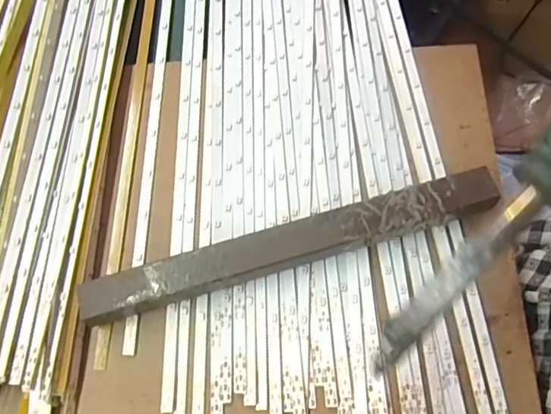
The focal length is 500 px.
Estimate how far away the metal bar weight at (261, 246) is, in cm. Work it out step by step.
Opposite edges: (79, 308), (495, 183)
Real size: about 22.6 cm
Size in pixels = sqrt((495 - 79)^2 + (308 - 183)^2) = 434 px
Depth = focal length * real size / size in pixels = 500 * 22.6 / 434 = 26.0 cm
